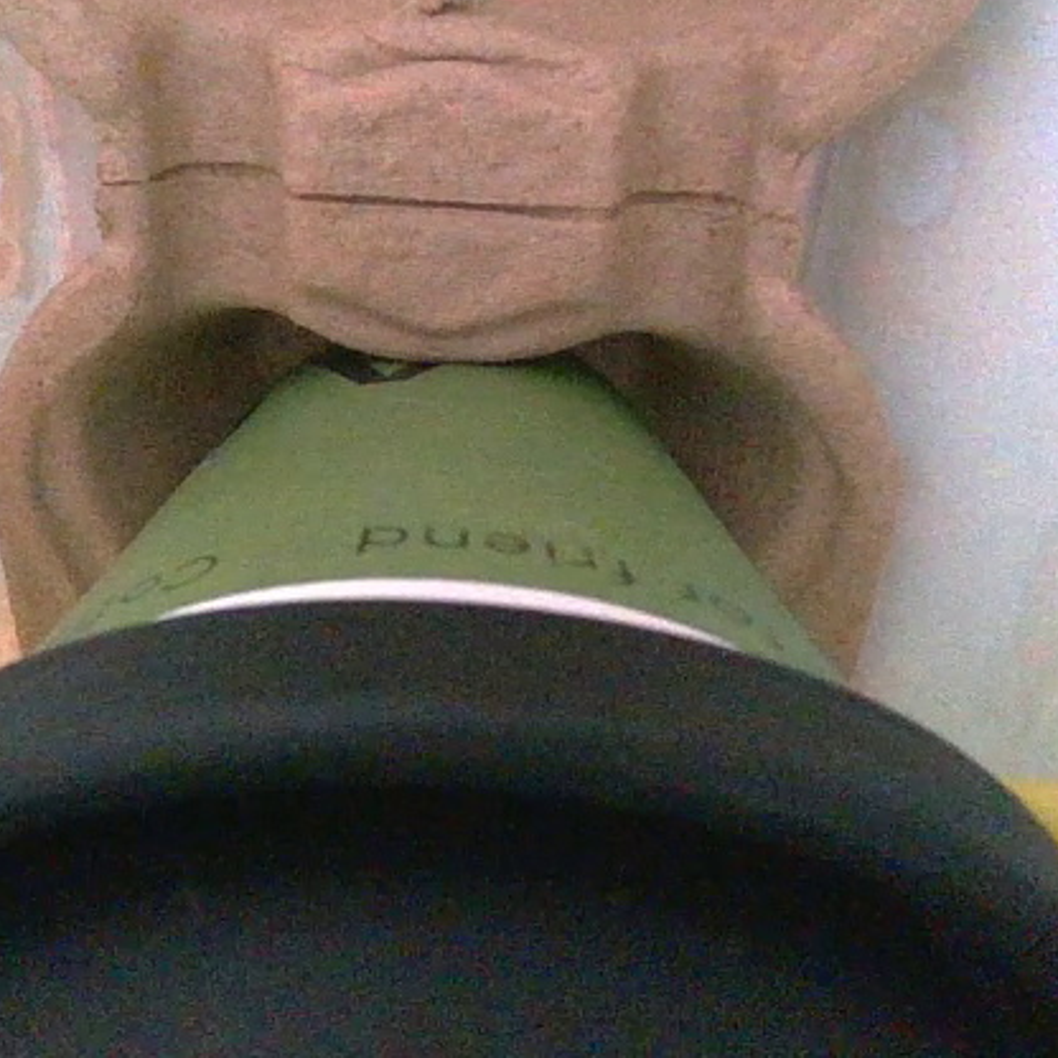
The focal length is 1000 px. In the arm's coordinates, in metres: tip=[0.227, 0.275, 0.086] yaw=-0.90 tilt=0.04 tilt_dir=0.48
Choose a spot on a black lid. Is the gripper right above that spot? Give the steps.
Black lid: at (303, 827)
Where the gripper would land: (453, 474)
Error right in the image: about -0.009 m
Error up in the image: about 0.027 m (as if seen from straight overhead; perspective puts the point's pixel below the landing spot)
Image right, in the arm's axes = (cos(yaw), sin(yaw)) = (cos(-0.90), sin(-0.90)) = (0.622, -0.783)
Image up, in the arm's axes = (-sin(yaw), cos(yaw)) = (0.783, 0.622)
Move = error right * image right + error up * image up = -0.009 * (0.622, -0.783) + 0.027 * (0.783, 0.622) = (0.016, 0.024) m
Goal = tip + move = (0.227, 0.275) + (0.016, 0.024) = (0.243, 0.299) m
Length of the move = sqrt(0.016^2 + 0.024^2) = 0.029 m
Lined up (within 0.02 m)? 0.029 >= 0.02, so no
